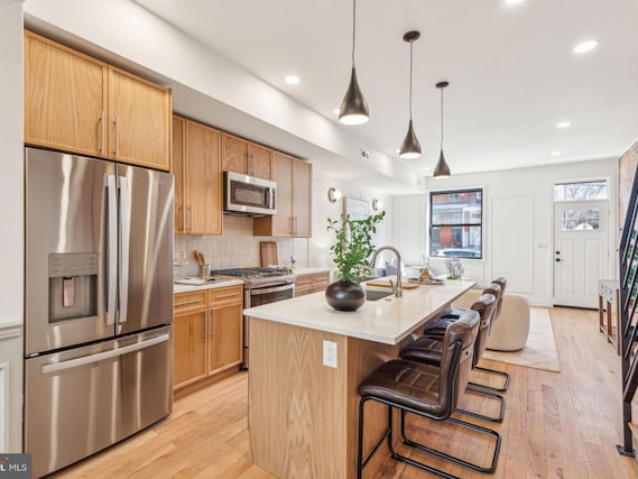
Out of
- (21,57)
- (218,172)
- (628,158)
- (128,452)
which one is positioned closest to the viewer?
(21,57)

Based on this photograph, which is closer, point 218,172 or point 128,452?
point 128,452

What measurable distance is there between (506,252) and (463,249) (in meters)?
0.85

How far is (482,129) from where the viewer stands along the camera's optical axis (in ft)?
15.0

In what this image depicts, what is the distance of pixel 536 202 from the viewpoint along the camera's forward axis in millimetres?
6757

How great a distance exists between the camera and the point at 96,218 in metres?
1.95

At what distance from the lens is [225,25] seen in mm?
2345

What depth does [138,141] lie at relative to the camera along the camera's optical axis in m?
2.22

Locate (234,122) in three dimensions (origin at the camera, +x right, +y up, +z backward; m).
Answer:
(-0.78, 1.08, -3.16)

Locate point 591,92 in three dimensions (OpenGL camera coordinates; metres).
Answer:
(2.72, 1.47, -3.46)

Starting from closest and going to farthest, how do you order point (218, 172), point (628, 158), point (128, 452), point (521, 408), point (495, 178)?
point (128, 452) < point (521, 408) < point (218, 172) < point (628, 158) < point (495, 178)

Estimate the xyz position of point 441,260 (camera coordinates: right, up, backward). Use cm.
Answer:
(278, -48, -783)

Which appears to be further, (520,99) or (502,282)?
(520,99)

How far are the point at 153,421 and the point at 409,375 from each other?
1.74 meters

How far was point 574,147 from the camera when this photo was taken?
543 centimetres

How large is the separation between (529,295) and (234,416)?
21.1ft

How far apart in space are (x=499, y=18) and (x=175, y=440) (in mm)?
3485

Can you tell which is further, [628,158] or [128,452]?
[628,158]

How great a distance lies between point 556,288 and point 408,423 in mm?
5745

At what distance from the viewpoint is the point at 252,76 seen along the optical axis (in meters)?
3.01

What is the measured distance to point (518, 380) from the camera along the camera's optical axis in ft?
10.3

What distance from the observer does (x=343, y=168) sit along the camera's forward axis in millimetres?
5168

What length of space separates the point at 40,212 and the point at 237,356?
203cm
